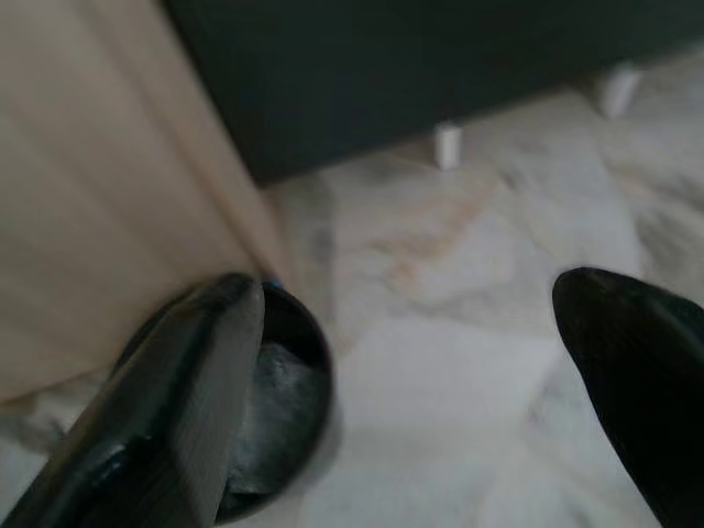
<question>Estimate the distance from the camera to the point at (x=677, y=410). [inches] A rough figure will do. Digits only.</question>
<answer>3</answer>
<question>How far is the point at (x=685, y=264) from me, looking through this camera? [inches] A rough figure will do. Digits only.</question>
<answer>33</answer>
<question>Which is closer: the point at (x=516, y=199), the point at (x=86, y=221)?</question>
<answer>point at (x=86, y=221)</answer>
<question>The point at (x=596, y=340) or the point at (x=287, y=177): which one is farther away from the camera?</question>
<answer>point at (x=287, y=177)</answer>
<question>From this vantage point, how far off is the point at (x=152, y=56)? [inches] A rough figure will do. Digits only.</question>
<answer>16</answer>
<question>Estimate the distance that separates the point at (x=685, y=264) and the point at (x=516, y=199). [inches] A rough figure will do. Digits only.</question>
<answer>13</answer>
<question>how far is it the point at (x=86, y=221) to the point at (x=677, y=410)
[inches] A rough figure will do. Digits only.</question>
<answer>22</answer>
